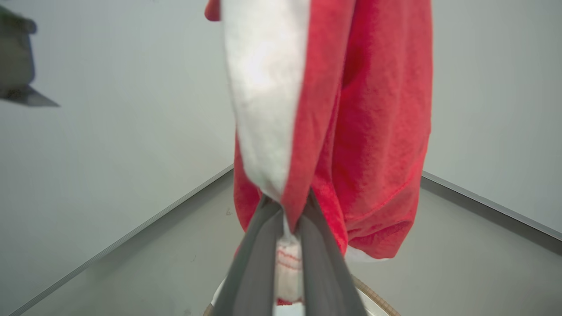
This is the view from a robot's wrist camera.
**Question:** What distance separates the basket at (375, 299) from the camera, in mm? Tell me briefly.
**Answer:** About 313 mm from the camera.

**Question:** What's the z-distance of pixel (492, 283) from the camera, in mm? Answer in a sentence.
**Answer:** Its depth is about 443 mm.

**Question:** For my depth test, please say which of pixel (168, 70) and pixel (501, 225) is the farther object. Answer in a sentence.
**Answer:** The more distant is pixel (501, 225).

**Question:** Determine whether pixel (471, 241) is positioned at a distance of less than 240 mm from the camera.
**Answer:** no

**Question:** Please tell me the depth of pixel (236, 238) as seen from the camera. In mm, please. Tell me briefly.
**Answer:** About 560 mm.

**Question:** Could you estimate how far pixel (99, 31) is from the camera, in mm? Answer in a sentence.
**Answer:** Its depth is about 318 mm.

**Question:** What distance separates pixel (147, 286) from the camera, in mm? Answer in a sentence.
**Answer:** It's about 481 mm away.

